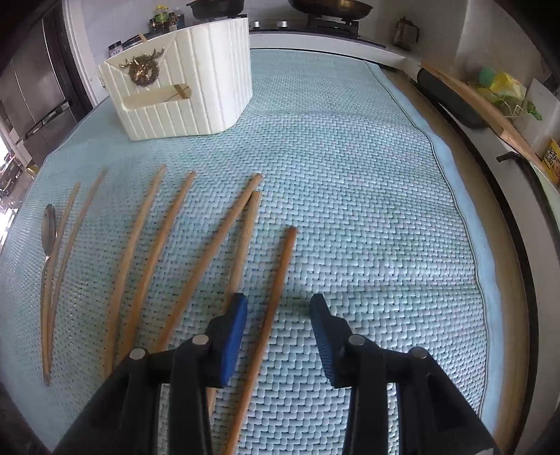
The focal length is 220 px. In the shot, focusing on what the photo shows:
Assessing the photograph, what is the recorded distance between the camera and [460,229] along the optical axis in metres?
0.153

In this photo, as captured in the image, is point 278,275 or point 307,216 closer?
point 278,275

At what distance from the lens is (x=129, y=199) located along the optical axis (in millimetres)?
166

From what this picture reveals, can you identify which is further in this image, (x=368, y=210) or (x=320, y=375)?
(x=368, y=210)

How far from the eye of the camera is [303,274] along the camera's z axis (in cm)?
13.6

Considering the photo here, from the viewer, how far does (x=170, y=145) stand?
0.670 ft

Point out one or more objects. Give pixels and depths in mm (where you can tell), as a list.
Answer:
- metal spoon (48, 224)
- cutting board (490, 108)
- cream holder (182, 83): 148 mm
- teal mat (368, 209): 162 mm

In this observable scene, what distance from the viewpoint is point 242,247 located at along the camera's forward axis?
14.3 centimetres

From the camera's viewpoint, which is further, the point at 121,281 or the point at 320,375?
the point at 121,281

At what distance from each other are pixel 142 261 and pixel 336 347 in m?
0.141

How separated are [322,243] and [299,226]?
0.021 m

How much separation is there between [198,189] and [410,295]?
7.26 inches

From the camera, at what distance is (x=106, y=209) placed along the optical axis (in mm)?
162

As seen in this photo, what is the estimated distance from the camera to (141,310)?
0.395 feet

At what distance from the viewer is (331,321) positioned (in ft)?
0.287

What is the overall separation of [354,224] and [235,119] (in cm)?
17.2

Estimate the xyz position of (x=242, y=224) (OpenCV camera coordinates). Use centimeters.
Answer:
(-2.4, -1.3, 15.2)

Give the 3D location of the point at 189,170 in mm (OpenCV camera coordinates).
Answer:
(-81, -66, 181)
